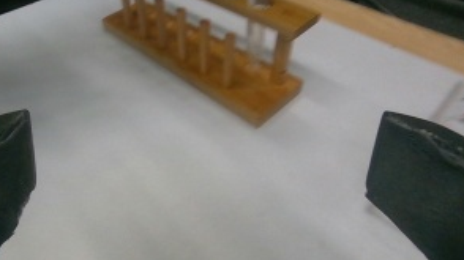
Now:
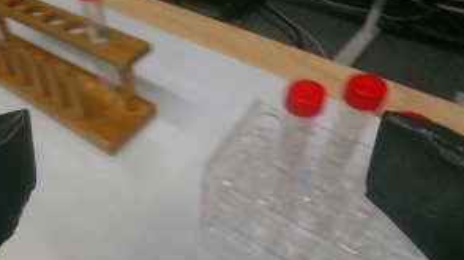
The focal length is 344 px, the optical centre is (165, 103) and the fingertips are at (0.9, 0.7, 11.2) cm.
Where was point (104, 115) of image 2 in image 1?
[251, 86]
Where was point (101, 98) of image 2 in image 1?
[245, 69]
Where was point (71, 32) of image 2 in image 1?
out of view
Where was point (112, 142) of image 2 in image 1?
[260, 114]
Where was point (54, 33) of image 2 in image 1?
out of view
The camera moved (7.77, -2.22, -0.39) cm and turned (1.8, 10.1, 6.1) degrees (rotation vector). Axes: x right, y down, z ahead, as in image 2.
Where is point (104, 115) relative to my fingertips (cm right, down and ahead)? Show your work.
Same point in image 1: (251, 86)
Lens distortion: small
With the camera's turn undone = (251, 86) rotated by (-1.8, -10.1, -6.1) degrees = (187, 92)
Parallax in x = 187 - 104 = 83 px
Pixels from centre = 187 - 165 = 22 px
Depth = (focal length * move right - pixels from centre * move ahead) / parallax = (344 * 7.77 - 22 * (-0.39)) / 83 = (2672.88 - (-8.58)) / 83 = 2681.46 / 83 = 32.3 cm
Right of the camera = (x - centre x) * depth / focal length = (104 - 165) * 32.3 / 344 = -5.7 cm
Down from the camera = (y - centre y) * depth / focal length = (115 - 103) * 32.3 / 344 = 1.1 cm
From the fingertips = (right, down, depth) - fingertips = (-5.7, 1.1, 32.3) - (0.9, 0.7, 11.2) = (-6.6, 0.4, 21.1) cm
Between the fingers? no
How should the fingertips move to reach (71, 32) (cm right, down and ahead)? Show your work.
Same point in image 1: out of view, so can't triangulate
Estimated depth ≈ 32.7 cm
Right of the camera = (x - centre x) * depth / focal length = (71 - 165) * 32.7 / 344 = -8.9 cm
Down from the camera = (y - centre y) * depth / focal length = (32 - 103) * 32.7 / 344 = -6.7 cm
From the fingertips = (right, down, depth) - fingertips = (-8.9, -6.7, 32.7) - (0.9, 0.7, 11.2) = (-9.8, -7.4, 21.5) cm
Between the fingers? no
